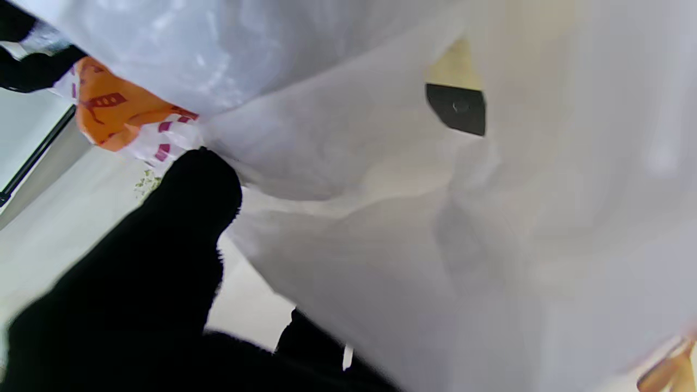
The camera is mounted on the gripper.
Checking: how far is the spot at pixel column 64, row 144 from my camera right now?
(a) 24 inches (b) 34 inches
a
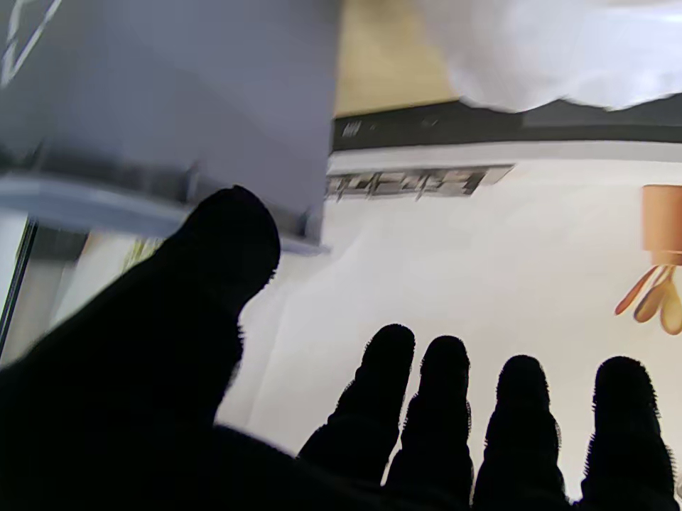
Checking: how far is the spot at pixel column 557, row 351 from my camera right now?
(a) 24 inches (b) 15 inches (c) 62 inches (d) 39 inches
b
